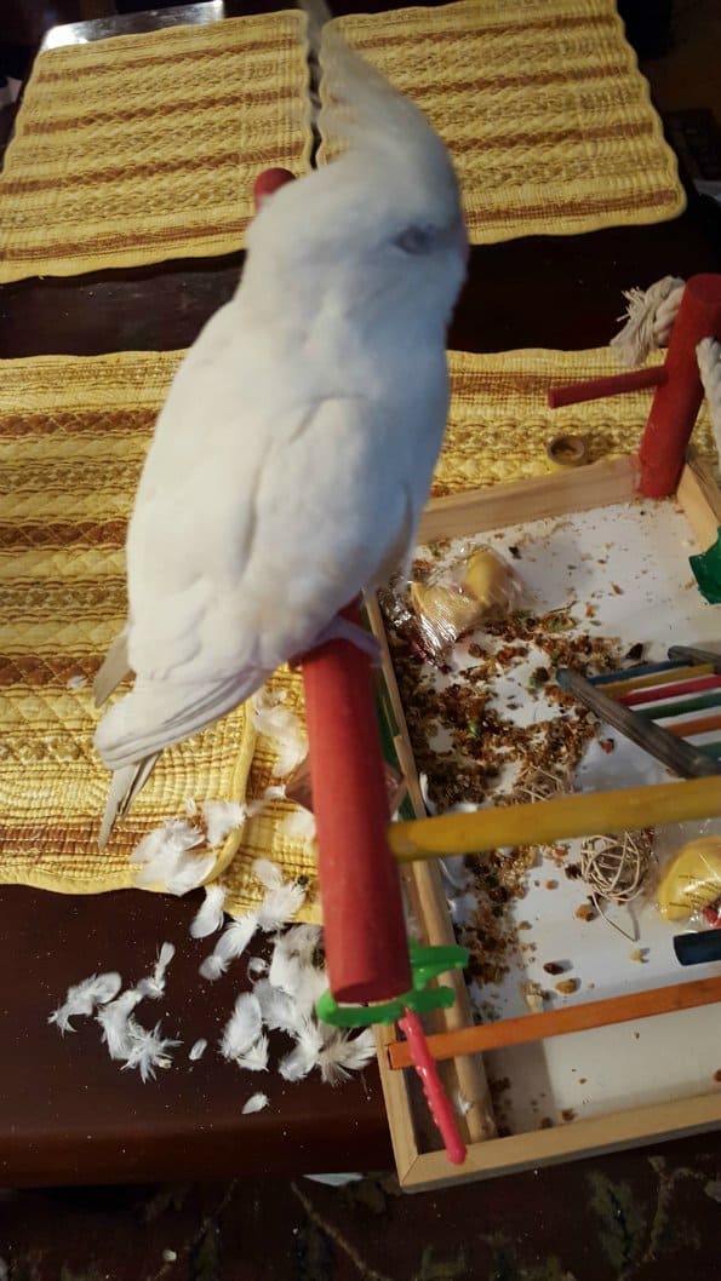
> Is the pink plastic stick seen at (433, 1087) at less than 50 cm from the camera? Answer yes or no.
yes
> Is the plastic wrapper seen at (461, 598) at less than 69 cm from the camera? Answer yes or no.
yes
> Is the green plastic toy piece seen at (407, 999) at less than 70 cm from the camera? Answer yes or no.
yes
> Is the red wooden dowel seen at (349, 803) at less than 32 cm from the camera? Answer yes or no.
yes
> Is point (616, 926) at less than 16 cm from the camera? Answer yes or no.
no
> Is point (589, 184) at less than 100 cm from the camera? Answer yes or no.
yes
